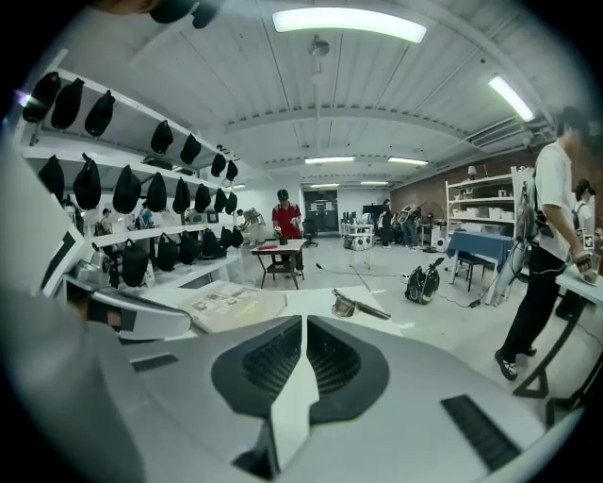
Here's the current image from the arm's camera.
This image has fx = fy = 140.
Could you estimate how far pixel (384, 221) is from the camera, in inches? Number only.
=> 150.4
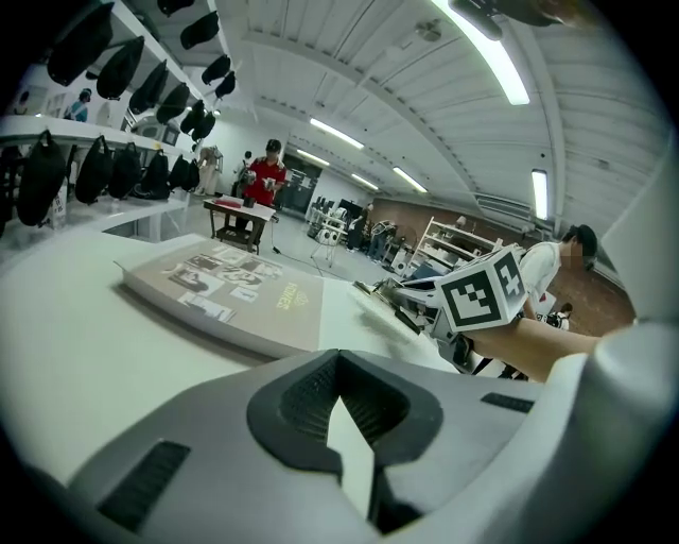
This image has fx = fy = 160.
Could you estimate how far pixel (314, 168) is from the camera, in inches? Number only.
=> 185.0
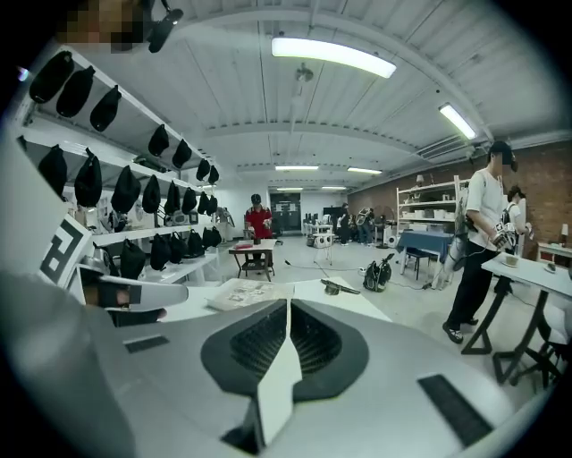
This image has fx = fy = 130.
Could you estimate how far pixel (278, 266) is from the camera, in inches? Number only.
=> 115.6
